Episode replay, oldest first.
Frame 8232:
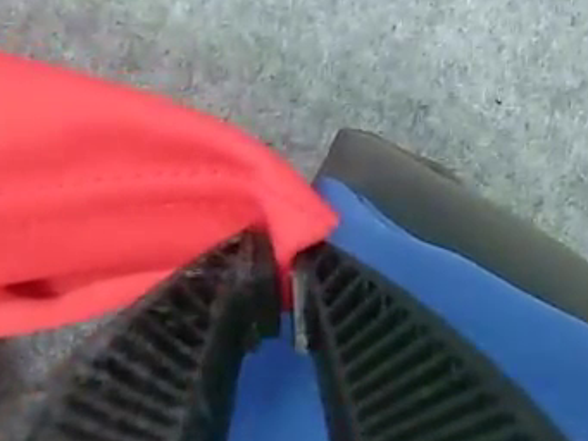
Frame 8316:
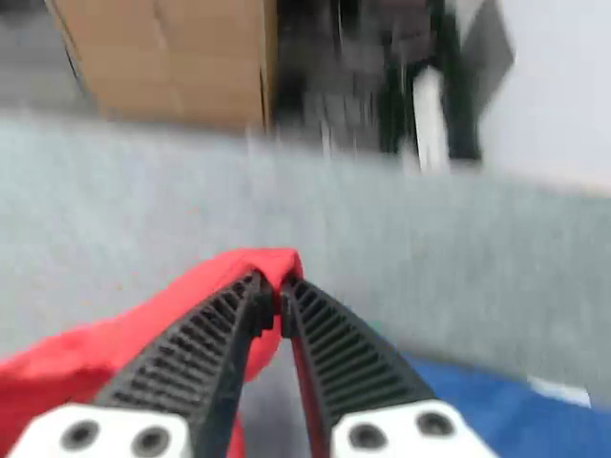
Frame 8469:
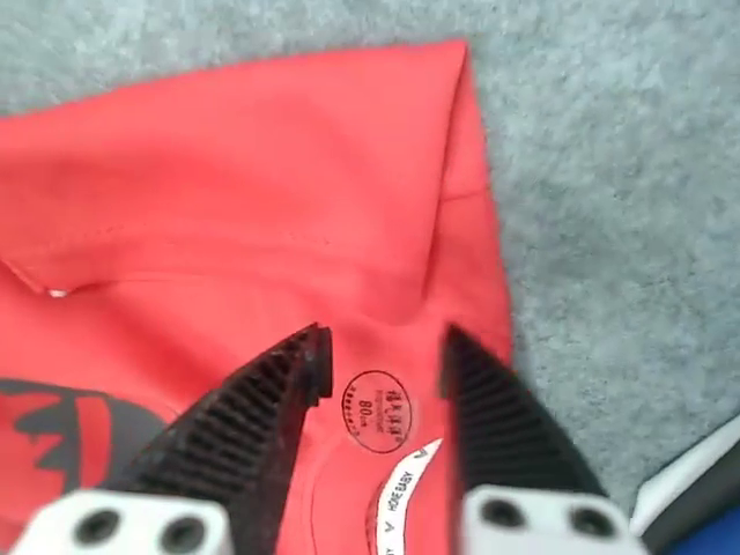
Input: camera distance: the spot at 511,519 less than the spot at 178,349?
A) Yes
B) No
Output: A
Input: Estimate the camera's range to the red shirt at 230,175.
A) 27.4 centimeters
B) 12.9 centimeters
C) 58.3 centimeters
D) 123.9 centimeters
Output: B
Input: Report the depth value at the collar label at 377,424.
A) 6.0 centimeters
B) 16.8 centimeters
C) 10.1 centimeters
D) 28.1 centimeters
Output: B
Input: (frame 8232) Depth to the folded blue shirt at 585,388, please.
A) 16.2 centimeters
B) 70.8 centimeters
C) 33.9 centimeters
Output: A
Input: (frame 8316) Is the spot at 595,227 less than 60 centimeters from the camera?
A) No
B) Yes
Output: B
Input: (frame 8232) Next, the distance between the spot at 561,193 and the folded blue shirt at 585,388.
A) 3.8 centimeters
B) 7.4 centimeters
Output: B
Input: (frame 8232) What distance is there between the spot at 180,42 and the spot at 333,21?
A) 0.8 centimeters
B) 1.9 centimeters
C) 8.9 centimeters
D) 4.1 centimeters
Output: D
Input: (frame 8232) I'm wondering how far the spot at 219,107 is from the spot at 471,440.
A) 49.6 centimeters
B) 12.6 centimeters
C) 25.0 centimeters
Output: B
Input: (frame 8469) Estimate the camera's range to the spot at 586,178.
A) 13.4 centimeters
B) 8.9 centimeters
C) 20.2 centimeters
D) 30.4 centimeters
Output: A
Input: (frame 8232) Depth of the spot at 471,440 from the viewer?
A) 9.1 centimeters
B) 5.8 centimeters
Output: A
